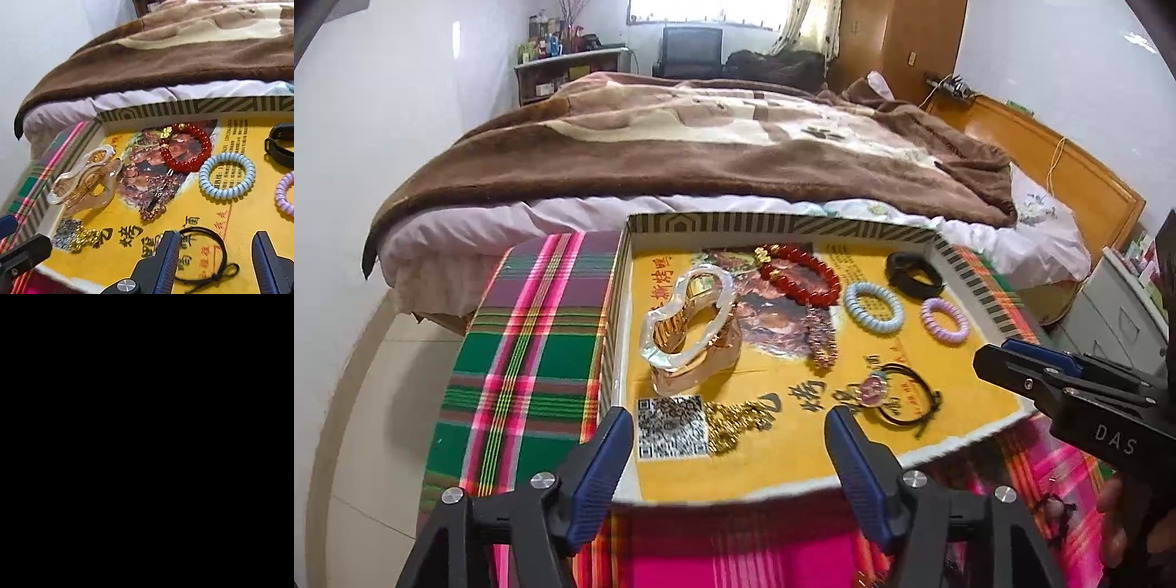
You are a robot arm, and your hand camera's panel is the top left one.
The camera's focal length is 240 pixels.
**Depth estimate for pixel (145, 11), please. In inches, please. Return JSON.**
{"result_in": 88.5}

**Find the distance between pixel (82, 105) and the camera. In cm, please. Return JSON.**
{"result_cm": 59.1}

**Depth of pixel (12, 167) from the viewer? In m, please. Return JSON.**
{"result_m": 1.278}

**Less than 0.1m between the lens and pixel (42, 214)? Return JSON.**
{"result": false}

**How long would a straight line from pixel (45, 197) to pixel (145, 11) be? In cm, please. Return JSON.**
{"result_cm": 245.2}

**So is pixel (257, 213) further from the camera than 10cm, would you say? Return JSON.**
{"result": true}

